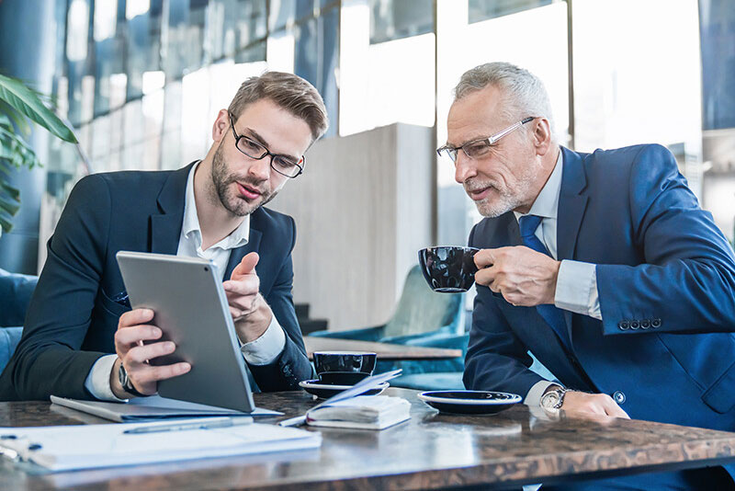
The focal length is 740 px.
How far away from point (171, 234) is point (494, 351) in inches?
31.0

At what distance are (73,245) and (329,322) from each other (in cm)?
493

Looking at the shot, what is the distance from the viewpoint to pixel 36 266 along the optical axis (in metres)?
7.04

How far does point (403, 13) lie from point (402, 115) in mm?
892

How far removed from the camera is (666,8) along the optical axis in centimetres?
419

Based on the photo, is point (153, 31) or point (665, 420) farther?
point (153, 31)

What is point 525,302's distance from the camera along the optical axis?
137cm

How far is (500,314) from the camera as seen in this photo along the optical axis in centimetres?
170

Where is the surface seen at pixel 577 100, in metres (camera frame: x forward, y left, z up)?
(4.80, -1.37, 0.94)

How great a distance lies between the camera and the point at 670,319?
4.39 feet

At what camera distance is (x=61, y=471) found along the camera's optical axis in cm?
67

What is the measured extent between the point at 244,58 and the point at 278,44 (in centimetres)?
74

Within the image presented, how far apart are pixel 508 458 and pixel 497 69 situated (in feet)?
3.90

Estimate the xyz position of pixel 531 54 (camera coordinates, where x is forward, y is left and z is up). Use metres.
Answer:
(5.13, -1.14, 1.33)

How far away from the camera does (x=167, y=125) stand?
32.7ft

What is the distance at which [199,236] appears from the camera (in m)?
1.79

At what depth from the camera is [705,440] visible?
0.87 meters

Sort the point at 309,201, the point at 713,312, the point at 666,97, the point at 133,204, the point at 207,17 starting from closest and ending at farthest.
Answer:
the point at 713,312
the point at 133,204
the point at 666,97
the point at 309,201
the point at 207,17

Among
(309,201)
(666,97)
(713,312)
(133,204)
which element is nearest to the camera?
(713,312)

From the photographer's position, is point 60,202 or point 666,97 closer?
point 666,97

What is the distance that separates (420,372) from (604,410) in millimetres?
2723

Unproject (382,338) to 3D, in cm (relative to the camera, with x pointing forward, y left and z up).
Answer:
(441, -9, -56)

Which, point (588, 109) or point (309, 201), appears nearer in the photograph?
point (588, 109)
